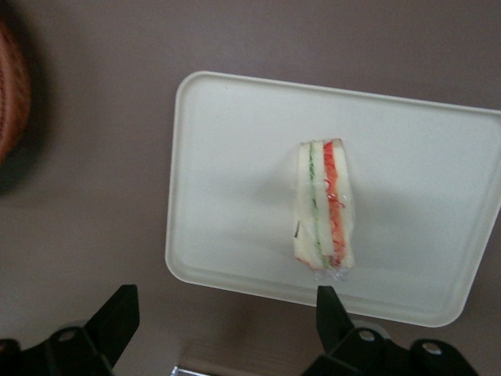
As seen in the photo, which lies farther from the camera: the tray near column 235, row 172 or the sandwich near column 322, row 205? tray
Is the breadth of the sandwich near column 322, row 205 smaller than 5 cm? no
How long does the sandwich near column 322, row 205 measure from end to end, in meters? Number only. 0.145
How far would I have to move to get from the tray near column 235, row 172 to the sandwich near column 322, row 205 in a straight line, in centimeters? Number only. 11.5
